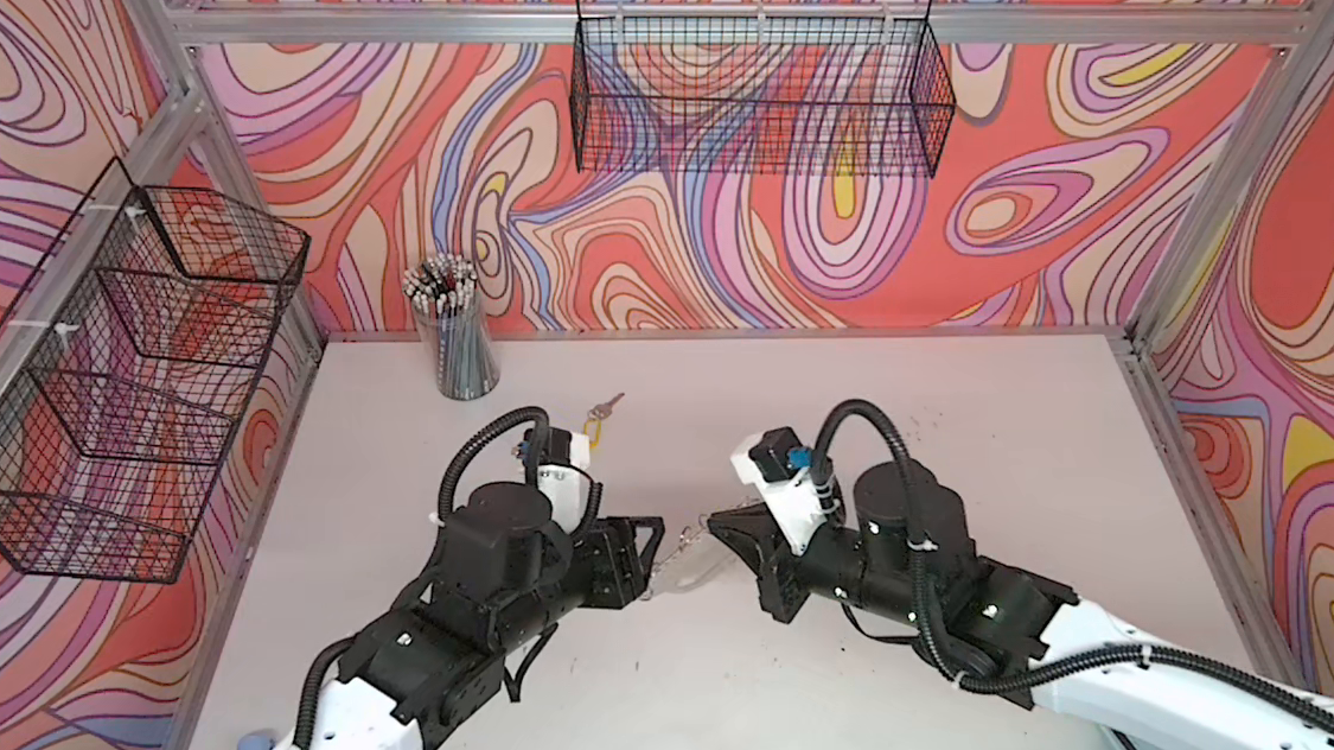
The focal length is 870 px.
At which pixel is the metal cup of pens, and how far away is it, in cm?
(445, 292), 103.6 cm
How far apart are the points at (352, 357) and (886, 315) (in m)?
0.78
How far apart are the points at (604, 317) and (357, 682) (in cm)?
80.6
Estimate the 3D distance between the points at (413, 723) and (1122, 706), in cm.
42.2
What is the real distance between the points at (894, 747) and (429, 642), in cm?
52.3
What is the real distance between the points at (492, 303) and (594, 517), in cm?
66.7
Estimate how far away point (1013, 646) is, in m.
0.55
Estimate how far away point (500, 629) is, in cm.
59.7
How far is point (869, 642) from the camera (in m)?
0.69
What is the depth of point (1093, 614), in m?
0.56
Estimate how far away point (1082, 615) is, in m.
0.56
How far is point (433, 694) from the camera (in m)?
0.52
